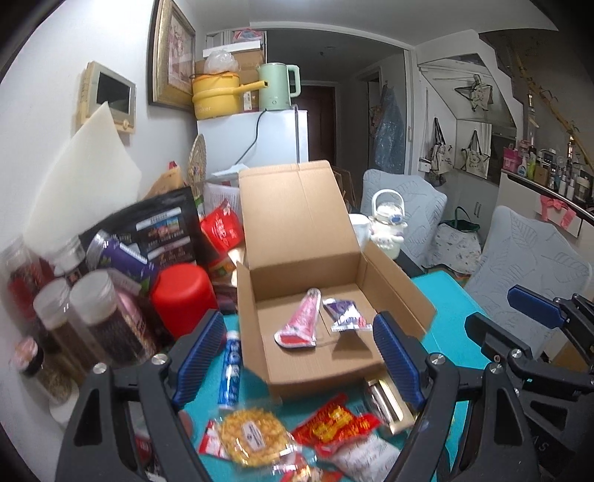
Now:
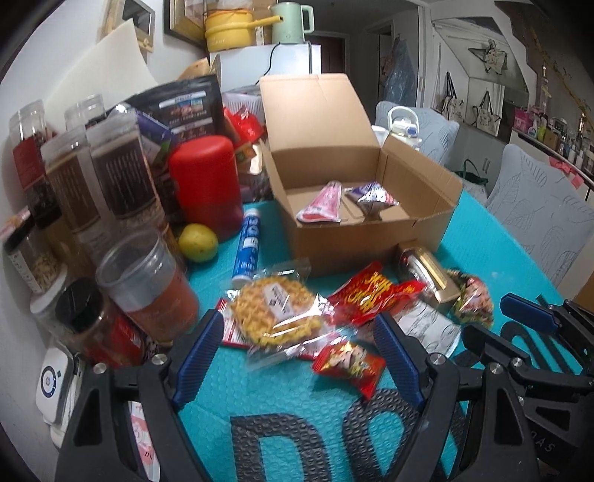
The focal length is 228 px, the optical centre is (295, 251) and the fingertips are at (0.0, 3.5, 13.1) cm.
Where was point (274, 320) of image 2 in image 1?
[250, 450]
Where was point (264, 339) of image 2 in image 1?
[244, 462]
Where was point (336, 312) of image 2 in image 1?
[301, 442]
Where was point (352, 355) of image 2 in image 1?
[310, 477]
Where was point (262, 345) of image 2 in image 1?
[243, 466]
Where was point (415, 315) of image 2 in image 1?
[367, 447]
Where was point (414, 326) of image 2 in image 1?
[362, 457]
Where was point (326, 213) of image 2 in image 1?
[303, 333]
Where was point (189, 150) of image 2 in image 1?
[168, 289]
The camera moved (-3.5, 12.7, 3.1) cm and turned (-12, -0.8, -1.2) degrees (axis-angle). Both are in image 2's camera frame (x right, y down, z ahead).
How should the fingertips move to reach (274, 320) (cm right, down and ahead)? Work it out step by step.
Same point in image 1: (250, 450)
Lens distortion: too large to triangulate
Depth by eye ≈ 20.1 cm
Right of the camera ≈ -1.9 cm
Down from the camera ≈ 6.4 cm
From the fingertips = (right, down, depth) − fingertips = (-1.9, 6.4, 20.1) − (0.0, 3.5, 13.1) = (-1.9, 2.9, 7.0) cm
Would the fingertips close on that exact spot? no
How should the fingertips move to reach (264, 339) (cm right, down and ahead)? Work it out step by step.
Same point in image 1: (244, 462)
Lens distortion: too large to triangulate
Depth by eye ≈ 19.1 cm
Right of the camera ≈ -2.7 cm
Down from the camera ≈ 7.9 cm
From the fingertips = (right, down, depth) − fingertips = (-2.7, 7.9, 19.1) − (0.0, 3.5, 13.1) = (-2.7, 4.4, 6.0) cm
Would the fingertips close on that exact spot? no
